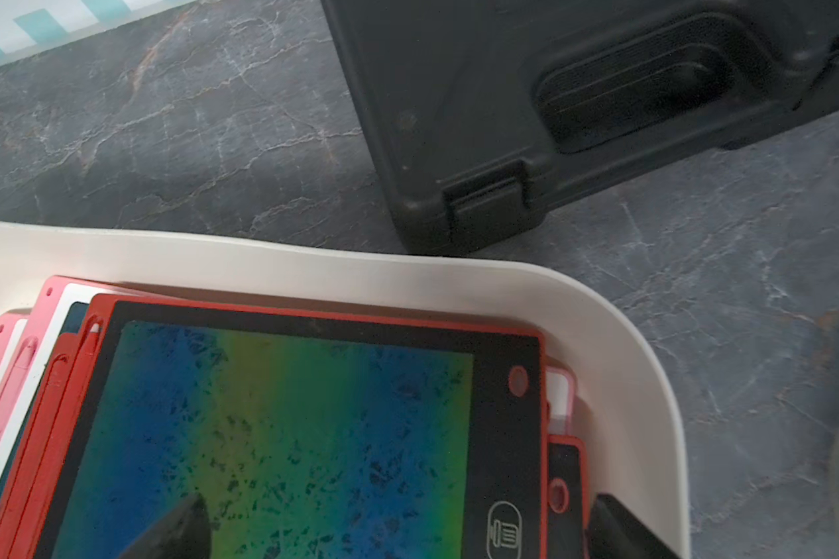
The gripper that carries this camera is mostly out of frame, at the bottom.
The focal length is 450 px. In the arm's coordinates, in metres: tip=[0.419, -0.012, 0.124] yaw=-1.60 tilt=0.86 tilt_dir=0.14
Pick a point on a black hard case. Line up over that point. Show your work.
Black hard case: pixel (602, 51)
Spot straight below the gripper: (445, 505)
Gap right in the picture ≈ 0.076 m
Gap up in the picture ≈ 0.170 m
Picture right, in the arm's axes = (cos(yaw), sin(yaw)) = (cos(-1.60), sin(-1.60)) = (-0.029, -1.000)
Picture up, in the arm's axes = (-sin(yaw), cos(yaw)) = (1.000, -0.029)
Move = gap right × picture right + gap up × picture up = 0.076 × (-0.029, -1.000) + 0.170 × (1.000, -0.029) = (0.168, -0.081) m
New position = tip + move = (0.419, -0.012) + (0.168, -0.081) = (0.587, -0.093) m
Length of the move = √(0.168² + (-0.081)²) = 0.187 m
Lined up before moving (within 0.02 m)? 0.187 ≥ 0.02, so no
